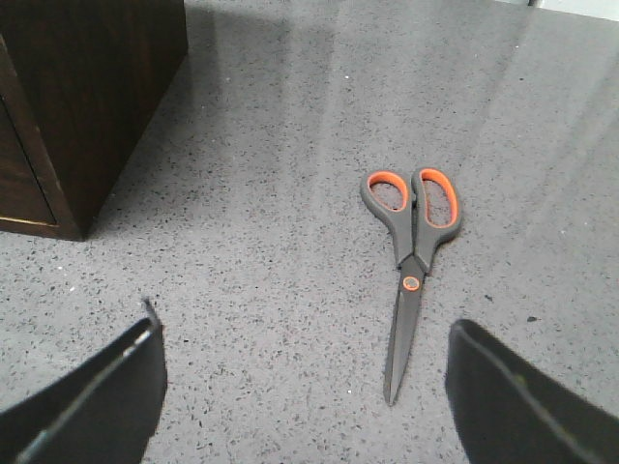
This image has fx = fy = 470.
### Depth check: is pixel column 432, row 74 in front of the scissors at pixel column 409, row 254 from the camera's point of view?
no

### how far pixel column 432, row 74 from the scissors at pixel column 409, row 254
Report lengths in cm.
Just about 25.5 centimetres.

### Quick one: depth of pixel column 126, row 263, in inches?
It's 12.1 inches away.

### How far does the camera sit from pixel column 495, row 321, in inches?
That's 12.2 inches.

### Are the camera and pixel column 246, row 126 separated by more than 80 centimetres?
no

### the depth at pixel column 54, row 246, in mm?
310 millimetres.

